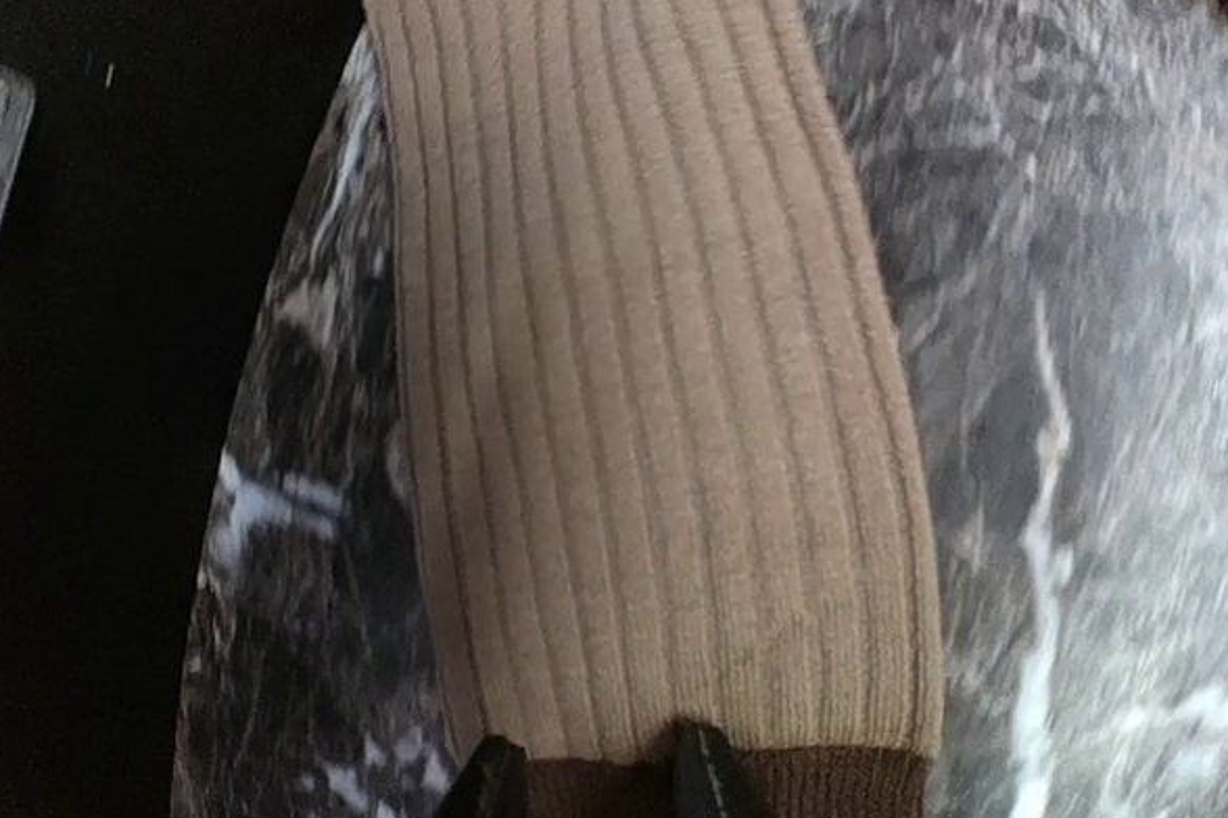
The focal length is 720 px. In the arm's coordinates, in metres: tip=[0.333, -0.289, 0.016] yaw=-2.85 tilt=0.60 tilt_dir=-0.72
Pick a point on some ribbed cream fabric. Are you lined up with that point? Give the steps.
Ribbed cream fabric: pixel (671, 485)
Spot straight below the gripper: (613, 750)
Gap right in the picture ≈ 0.009 m
Gap up in the picture ≈ 0.040 m
Picture right, in the arm's axes = (cos(yaw), sin(yaw)) = (cos(-2.85), sin(-2.85)) = (-0.958, -0.287)
Picture up, in the arm's axes = (-sin(yaw), cos(yaw)) = (0.287, -0.958)
Move = gap right × picture right + gap up × picture up = 0.009 × (-0.958, -0.287) + 0.040 × (0.287, -0.958) = (0.003, -0.041) m
Target = tip + move = (0.333, -0.289) + (0.003, -0.041) = (0.336, -0.330) m
Distance to move = √(0.003² + (-0.041)²) = 0.041 m
Lined up (within 0.02 m)? 0.041 ≥ 0.02, so no
